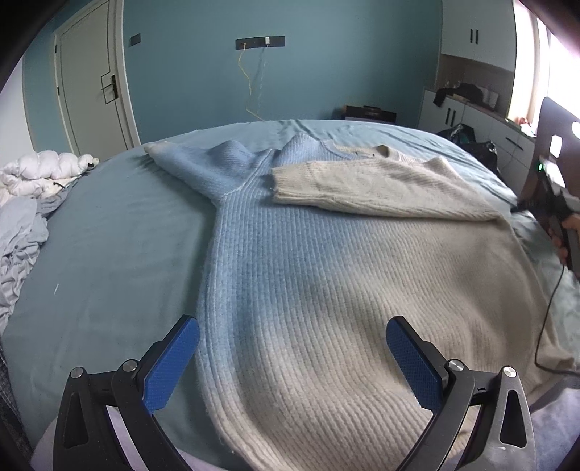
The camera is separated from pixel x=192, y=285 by 242 mm.
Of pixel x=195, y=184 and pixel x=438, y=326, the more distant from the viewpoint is pixel x=195, y=184.
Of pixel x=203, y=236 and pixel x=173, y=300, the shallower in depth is pixel x=173, y=300.
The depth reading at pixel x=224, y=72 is 1204 mm.
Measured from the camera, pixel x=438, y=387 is 54 mm away.
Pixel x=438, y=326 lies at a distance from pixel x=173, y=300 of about 290 mm.
